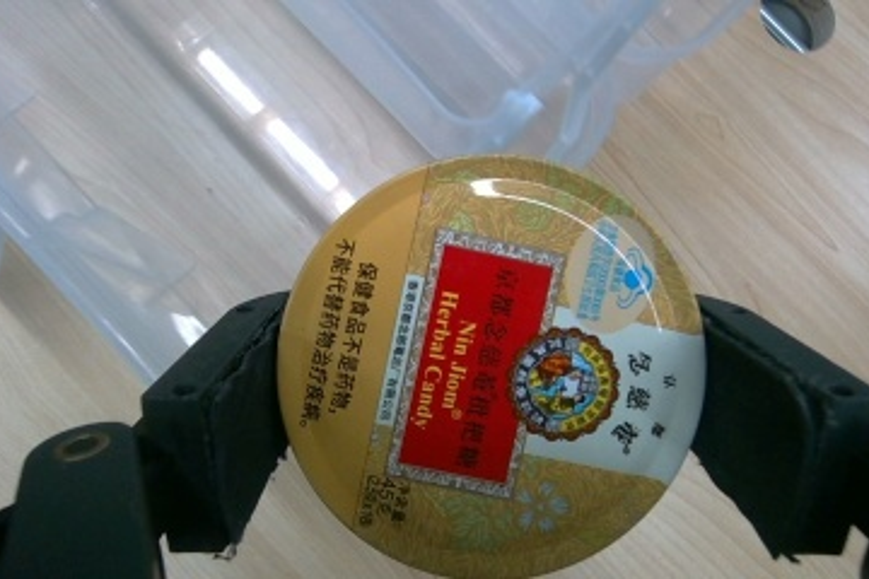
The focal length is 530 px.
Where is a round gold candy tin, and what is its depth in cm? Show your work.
Location: (493, 360)
Edges: (281, 366), (703, 366)
Apparent size = 703 - 281 = 422 px
Actual size ≈ 6.5 cm
Distance from the camera = focal length * actual size / apparent size = 530 * 6.5 / 422 = 8.2 cm
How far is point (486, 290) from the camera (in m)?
0.079
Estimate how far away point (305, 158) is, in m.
0.274
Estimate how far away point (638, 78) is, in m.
0.303
